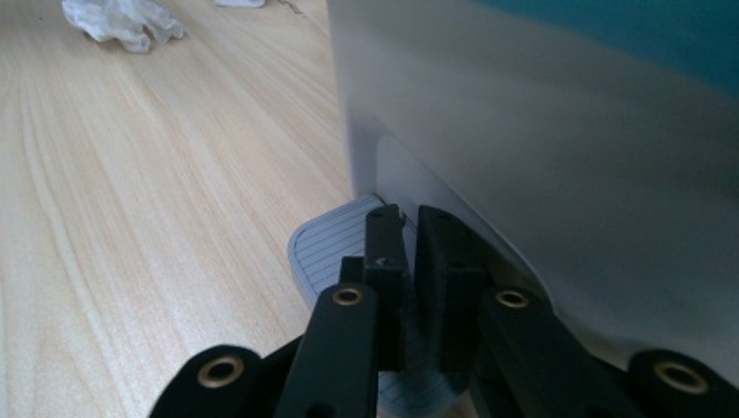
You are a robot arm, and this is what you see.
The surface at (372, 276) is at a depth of 7.3 cm.
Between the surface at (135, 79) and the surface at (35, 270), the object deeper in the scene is the surface at (135, 79).
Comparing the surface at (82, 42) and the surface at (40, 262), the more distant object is the surface at (82, 42).
